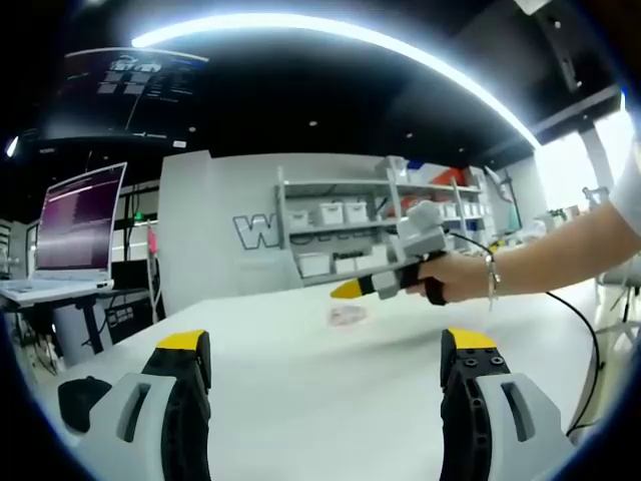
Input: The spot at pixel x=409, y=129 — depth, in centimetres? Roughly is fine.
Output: 296 centimetres
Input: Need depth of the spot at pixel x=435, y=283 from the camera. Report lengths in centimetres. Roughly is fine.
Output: 27 centimetres
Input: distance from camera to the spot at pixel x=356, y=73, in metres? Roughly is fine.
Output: 1.88 metres
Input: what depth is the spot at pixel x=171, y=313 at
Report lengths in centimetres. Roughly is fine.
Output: 205 centimetres
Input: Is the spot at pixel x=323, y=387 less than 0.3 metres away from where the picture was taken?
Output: yep
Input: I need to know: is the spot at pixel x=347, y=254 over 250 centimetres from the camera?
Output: yep
